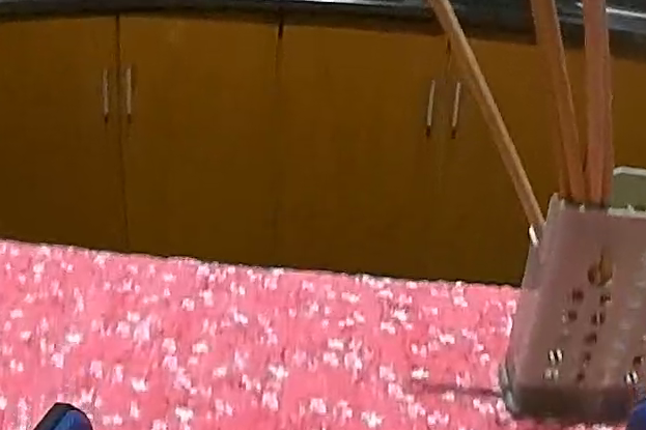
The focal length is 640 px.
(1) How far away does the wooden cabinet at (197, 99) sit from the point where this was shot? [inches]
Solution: approx. 56.0 in
